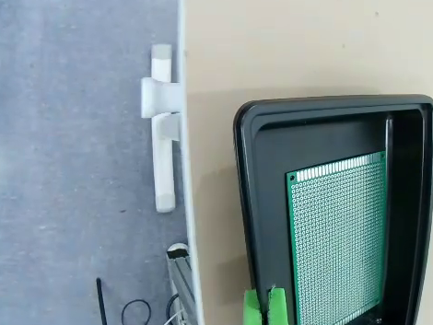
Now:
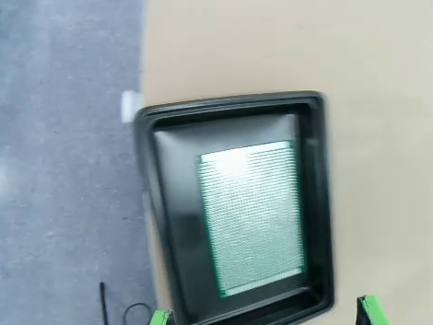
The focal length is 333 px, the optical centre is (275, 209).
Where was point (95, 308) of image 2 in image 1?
[91, 305]
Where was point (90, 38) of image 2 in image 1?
[87, 17]
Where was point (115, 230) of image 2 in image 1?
[112, 223]
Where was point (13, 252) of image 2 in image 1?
[4, 248]
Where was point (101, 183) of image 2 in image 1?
[97, 173]
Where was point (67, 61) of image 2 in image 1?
[61, 41]
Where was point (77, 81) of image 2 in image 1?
[72, 63]
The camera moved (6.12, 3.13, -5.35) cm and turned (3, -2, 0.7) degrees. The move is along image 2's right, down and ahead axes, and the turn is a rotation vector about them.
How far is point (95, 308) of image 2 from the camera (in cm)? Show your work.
Same point in image 1: (91, 305)
Lens distortion: too large to triangulate
Depth ≈ 106.2 cm
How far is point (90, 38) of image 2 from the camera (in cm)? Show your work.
Same point in image 1: (87, 17)
Lens distortion: too large to triangulate
Depth ≈ 88.0 cm
